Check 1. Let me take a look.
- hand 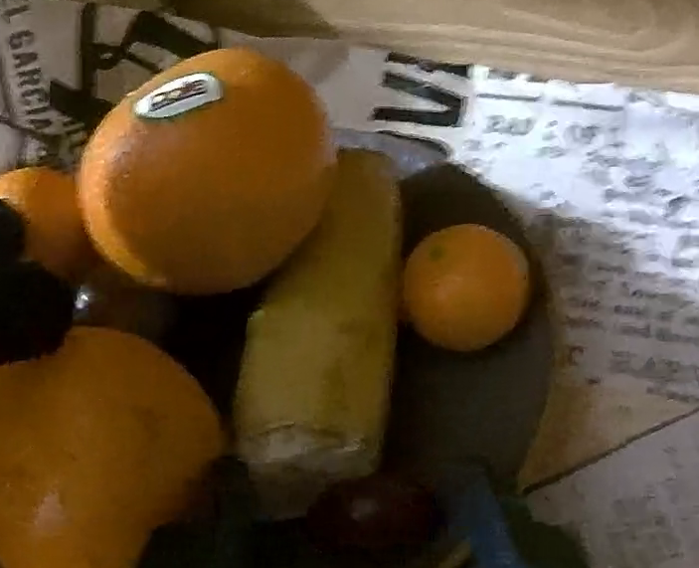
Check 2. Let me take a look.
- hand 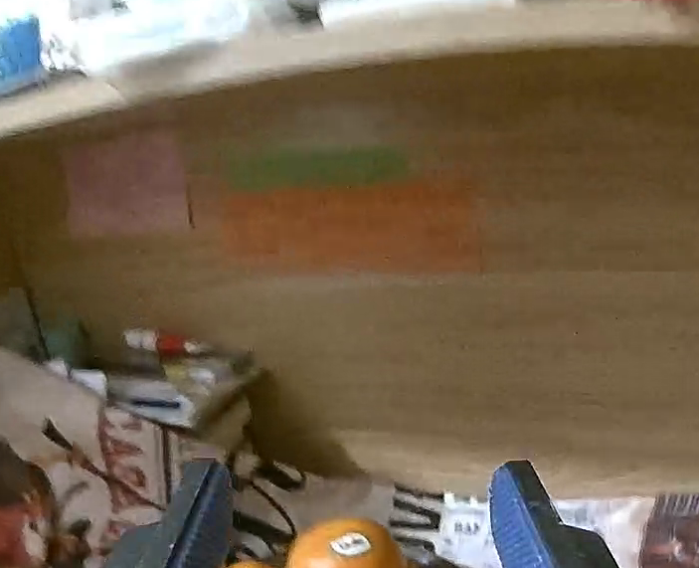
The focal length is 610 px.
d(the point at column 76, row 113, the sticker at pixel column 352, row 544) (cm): 25.7
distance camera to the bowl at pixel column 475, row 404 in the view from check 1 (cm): 14.8
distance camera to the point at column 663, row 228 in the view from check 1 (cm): 21.3
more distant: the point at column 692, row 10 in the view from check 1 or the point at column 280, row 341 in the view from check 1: point at column 692, row 10 in the view from check 1
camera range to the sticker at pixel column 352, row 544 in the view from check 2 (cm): 30.8
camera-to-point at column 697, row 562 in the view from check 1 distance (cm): 11.9
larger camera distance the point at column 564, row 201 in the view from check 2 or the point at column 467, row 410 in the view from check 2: point at column 467, row 410 in the view from check 2
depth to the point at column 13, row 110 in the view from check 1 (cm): 24.9
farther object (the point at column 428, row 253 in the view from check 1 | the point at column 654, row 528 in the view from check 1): point at column 428, row 253 in the view from check 1
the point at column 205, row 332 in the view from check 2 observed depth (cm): 52.2
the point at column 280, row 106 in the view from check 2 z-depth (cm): 44.8
